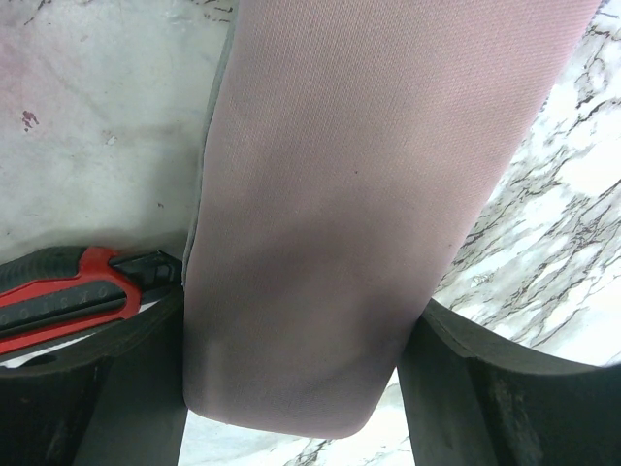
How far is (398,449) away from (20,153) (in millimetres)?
251

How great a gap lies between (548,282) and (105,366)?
0.643 ft

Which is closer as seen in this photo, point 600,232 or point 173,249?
point 173,249

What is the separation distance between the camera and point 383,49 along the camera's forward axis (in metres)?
0.070

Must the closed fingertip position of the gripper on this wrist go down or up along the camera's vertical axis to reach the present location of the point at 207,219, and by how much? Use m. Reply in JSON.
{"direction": "up", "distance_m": 0.023}

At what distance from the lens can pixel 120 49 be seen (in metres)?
0.109

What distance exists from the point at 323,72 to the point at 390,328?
0.066 meters

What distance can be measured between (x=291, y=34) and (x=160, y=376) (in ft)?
0.292

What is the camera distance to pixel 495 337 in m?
0.086

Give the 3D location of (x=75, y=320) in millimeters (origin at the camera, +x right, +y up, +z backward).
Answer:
(-82, -30, -130)

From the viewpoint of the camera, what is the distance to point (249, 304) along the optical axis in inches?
3.85

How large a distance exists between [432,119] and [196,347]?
0.084 m

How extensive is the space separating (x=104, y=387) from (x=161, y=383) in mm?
29

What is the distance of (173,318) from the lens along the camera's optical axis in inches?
4.27

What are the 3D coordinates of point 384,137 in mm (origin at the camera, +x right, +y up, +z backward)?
(15, 20, -78)

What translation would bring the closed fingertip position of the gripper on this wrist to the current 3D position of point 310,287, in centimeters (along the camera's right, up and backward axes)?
(0.5, 0.6, 5.4)

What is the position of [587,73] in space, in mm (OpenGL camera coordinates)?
(101, 59, -138)

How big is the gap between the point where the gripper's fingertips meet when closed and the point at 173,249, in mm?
49

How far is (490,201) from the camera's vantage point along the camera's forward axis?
15.9 cm

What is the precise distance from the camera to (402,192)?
3.28 inches

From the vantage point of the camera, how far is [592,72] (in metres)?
0.138

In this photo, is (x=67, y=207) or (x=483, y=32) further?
(x=67, y=207)

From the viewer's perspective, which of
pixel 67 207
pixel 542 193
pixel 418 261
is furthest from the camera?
pixel 542 193

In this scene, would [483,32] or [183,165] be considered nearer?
[483,32]

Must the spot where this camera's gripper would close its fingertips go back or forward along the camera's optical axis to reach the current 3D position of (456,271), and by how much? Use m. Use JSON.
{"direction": "forward", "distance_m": 0.025}

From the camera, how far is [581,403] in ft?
0.152

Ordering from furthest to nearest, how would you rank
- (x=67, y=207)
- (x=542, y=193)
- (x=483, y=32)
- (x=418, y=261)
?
(x=542, y=193) → (x=67, y=207) → (x=418, y=261) → (x=483, y=32)
